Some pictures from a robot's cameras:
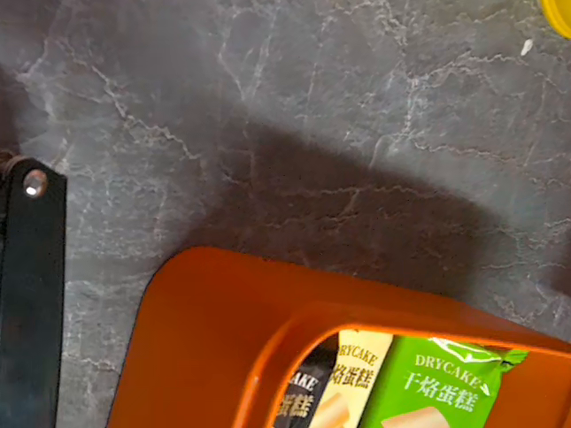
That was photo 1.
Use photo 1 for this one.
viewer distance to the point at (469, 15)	27.0 centimeters.
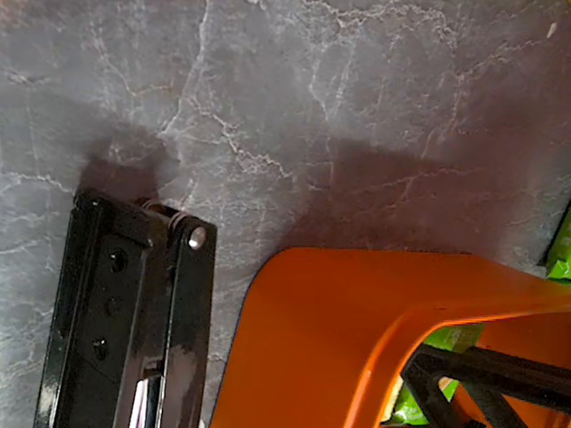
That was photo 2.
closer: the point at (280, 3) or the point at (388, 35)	The point at (280, 3).
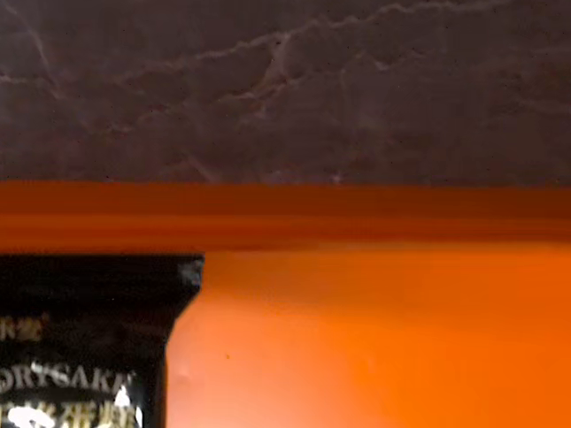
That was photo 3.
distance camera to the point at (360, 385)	15.8 centimeters.
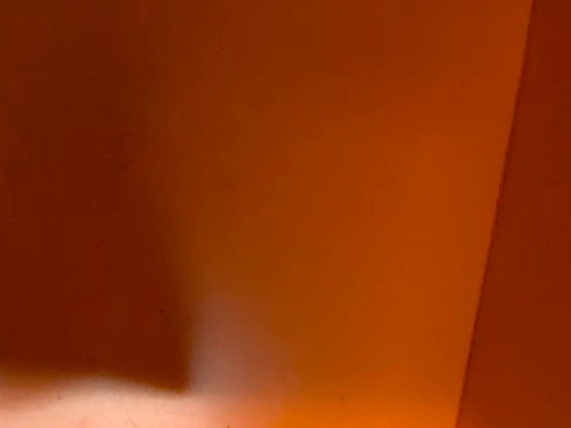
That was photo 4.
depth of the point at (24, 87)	9.5 centimeters.
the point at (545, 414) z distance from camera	13.0 centimeters.
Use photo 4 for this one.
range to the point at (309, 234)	12.4 centimeters.
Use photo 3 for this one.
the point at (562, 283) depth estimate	16.7 centimeters.
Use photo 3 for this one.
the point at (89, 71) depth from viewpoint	13.3 centimeters.
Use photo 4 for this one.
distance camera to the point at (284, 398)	13.1 centimeters.
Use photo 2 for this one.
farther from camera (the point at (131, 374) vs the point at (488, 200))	The point at (488, 200).
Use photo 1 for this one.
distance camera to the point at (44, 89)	15.0 centimeters.
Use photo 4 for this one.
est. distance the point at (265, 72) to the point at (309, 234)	3.1 centimeters.
